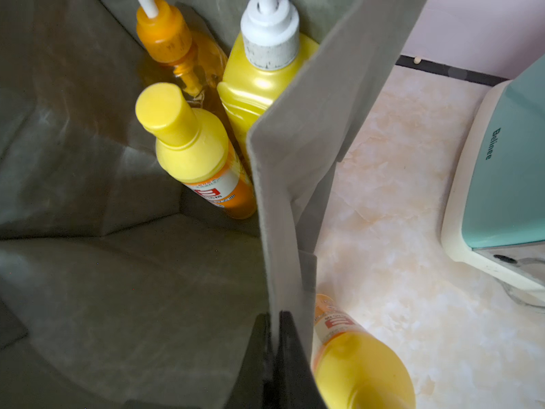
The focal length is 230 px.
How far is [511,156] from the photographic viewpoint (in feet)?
0.849

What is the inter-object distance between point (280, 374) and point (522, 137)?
0.357m

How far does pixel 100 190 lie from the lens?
204 millimetres

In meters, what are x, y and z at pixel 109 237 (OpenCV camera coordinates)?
(-0.159, 0.029, 0.228)

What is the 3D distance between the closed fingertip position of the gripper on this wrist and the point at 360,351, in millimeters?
65

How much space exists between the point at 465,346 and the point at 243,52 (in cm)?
40.7

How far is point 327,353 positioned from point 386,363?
0.105 ft

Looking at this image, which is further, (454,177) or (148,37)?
(454,177)

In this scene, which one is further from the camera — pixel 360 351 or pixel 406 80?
pixel 406 80

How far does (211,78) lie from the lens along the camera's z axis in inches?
7.43

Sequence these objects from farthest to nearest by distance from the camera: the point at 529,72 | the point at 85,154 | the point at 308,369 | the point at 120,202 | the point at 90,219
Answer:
the point at 529,72 > the point at 120,202 > the point at 90,219 > the point at 85,154 > the point at 308,369

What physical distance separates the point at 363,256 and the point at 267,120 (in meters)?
0.302

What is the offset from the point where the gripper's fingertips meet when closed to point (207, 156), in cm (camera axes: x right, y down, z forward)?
(-4.6, -7.8, 6.1)

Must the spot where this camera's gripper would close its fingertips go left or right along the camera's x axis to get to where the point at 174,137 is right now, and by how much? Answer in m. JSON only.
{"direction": "left", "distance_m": 0.061}

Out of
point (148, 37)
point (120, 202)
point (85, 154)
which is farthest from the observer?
point (120, 202)

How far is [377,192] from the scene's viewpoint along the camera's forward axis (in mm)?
348

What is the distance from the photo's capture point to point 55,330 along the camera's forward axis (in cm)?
13.6

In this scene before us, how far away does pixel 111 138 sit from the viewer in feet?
0.633

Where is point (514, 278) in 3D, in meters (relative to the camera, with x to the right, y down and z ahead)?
(0.296, 0.085, 0.279)

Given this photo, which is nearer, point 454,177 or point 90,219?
point 90,219

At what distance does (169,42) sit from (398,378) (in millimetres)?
242

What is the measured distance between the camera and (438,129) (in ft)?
1.187

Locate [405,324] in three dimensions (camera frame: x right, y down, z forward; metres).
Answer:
(0.178, 0.150, 0.309)

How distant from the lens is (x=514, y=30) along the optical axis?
339 millimetres

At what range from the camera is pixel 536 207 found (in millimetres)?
209

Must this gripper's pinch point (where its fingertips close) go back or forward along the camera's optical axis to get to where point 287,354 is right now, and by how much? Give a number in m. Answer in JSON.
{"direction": "back", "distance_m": 0.026}

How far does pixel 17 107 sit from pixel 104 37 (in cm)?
8.2
